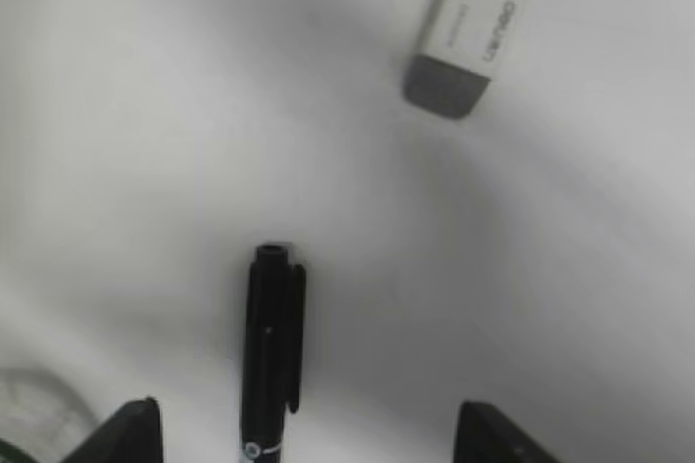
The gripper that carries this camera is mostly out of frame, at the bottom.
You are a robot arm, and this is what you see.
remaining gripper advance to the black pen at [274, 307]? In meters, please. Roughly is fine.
Approx. 0.05 meters

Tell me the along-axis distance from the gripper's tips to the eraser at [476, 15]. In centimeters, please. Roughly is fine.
Approx. 5 centimeters

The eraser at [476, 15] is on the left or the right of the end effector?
Right

